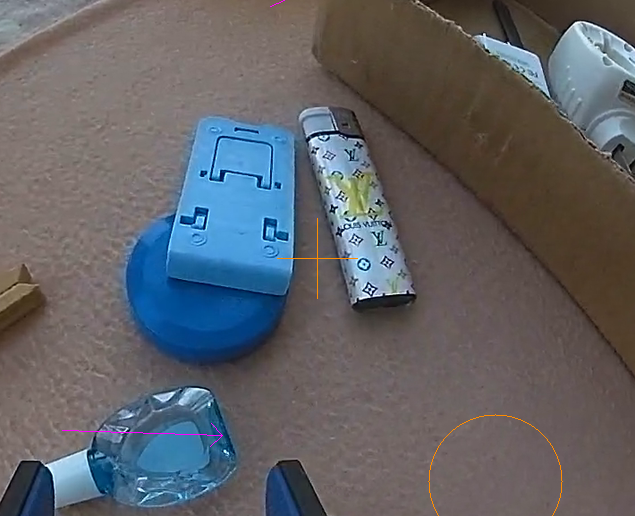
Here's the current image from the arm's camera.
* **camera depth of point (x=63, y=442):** 13.9 cm.
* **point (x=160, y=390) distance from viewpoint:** 15.3 cm.
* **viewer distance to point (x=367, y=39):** 19.8 cm.
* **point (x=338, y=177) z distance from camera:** 19.2 cm.
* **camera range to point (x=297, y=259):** 18.5 cm.
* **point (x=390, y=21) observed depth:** 18.1 cm.
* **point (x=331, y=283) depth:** 18.2 cm.
